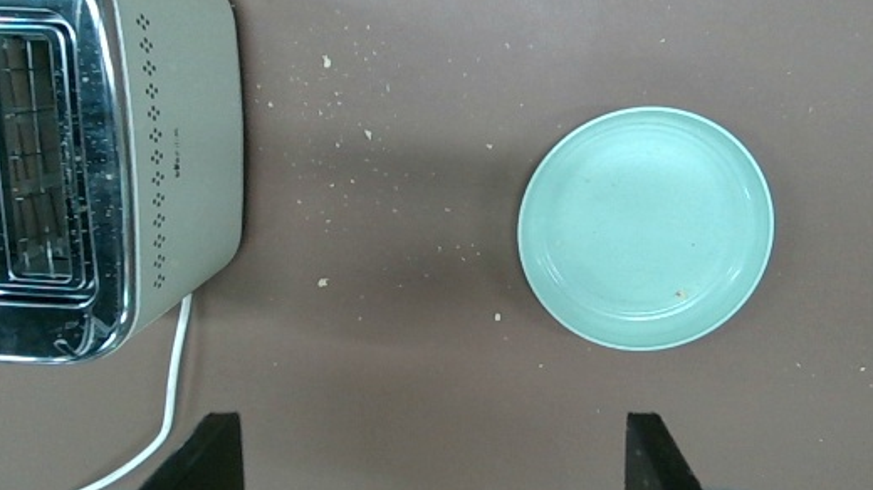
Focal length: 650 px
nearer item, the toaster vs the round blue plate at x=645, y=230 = The toaster.
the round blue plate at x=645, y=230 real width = 198 mm.
